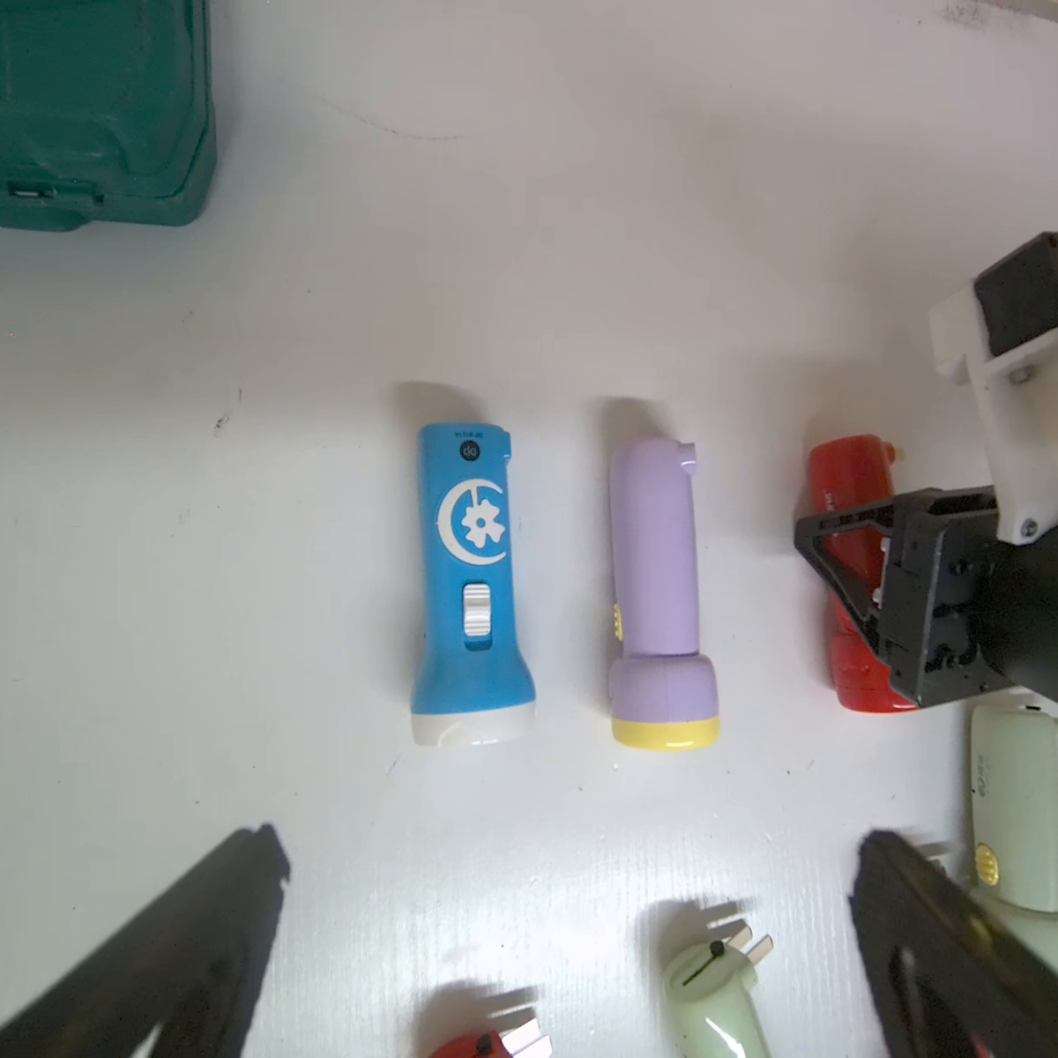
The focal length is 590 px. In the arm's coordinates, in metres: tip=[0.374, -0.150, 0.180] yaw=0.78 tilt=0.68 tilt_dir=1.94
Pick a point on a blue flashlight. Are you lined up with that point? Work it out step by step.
Blue flashlight: pixel (474, 585)
Where the gripper would land if lowered vertically: (463, 730)
Gap right in the image ≈ 0.004 m
Gap up in the image ≈ 0.048 m
Image right, in the arm's axes = (cos(yaw), sin(yaw)) = (cos(0.78), sin(0.78)) = (0.711, 0.703)
Image up, in the arm's axes = (-sin(yaw), cos(yaw)) = (-0.703, 0.711)
Move = gap right × image right + gap up × image up = 0.004 × (0.711, 0.703) + 0.048 × (-0.703, 0.711) = (-0.031, 0.037) m
New position = tip + move = (0.374, -0.150) + (-0.031, 0.037) = (0.343, -0.113) m
Distance to move = √((-0.031)² + 0.037²) = 0.048 m
Lined up (within 0.02 m)? 0.048 ≥ 0.02, so no
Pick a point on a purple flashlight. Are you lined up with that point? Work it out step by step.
Purple flashlight: pixel (656, 585)
Where the gripper would land if lowered vertically: (463, 730)
Gap right in the image ≈ 0.080 m
Gap up in the image ≈ 0.050 m
Image right, in the arm's axes = (cos(yaw), sin(yaw)) = (cos(0.78), sin(0.78)) = (0.711, 0.703)
Image up, in the arm's axes = (-sin(yaw), cos(yaw)) = (-0.703, 0.711)
Move = gap right × image right + gap up × image up = 0.080 × (0.711, 0.703) + 0.050 × (-0.703, 0.711) = (0.022, 0.092) m
New position = tip + move = (0.374, -0.150) + (0.022, 0.092) = (0.396, -0.058) m
Distance to move = √(0.022² + 0.092²) = 0.095 m
Lined up (within 0.02 m)? 0.095 ≥ 0.02, so no
